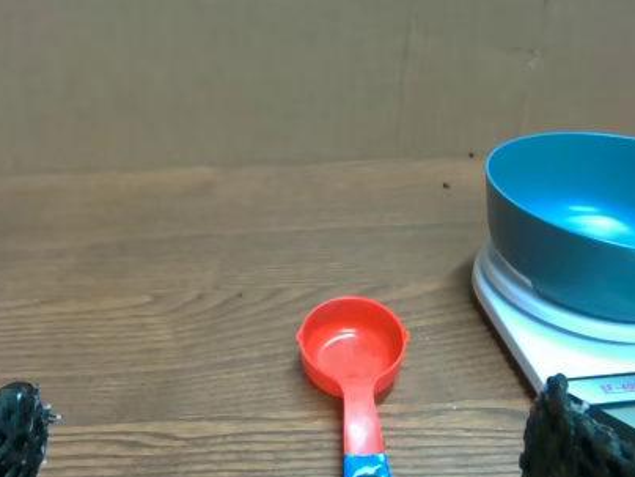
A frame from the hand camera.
### How far back from the lens is point column 549, row 106? Report lengths in centimeters.
~61.0 centimeters.

### Where in the image can you see a red scoop?
column 351, row 342

### distance camera the brown cardboard wall seen at column 183, row 55
Report lengths in centimeters.
~54.0 centimeters.

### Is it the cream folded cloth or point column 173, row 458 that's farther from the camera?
Not found.

### Locate the blue bowl and estimate the distance from the camera (centimeters).
column 634, row 222, 39.0 centimeters

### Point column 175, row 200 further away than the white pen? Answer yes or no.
Not found.

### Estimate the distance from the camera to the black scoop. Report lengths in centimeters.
Not in this picture.

### Is distance camera to point column 241, row 348 smaller than 20 centimeters? Answer yes or no.
No.

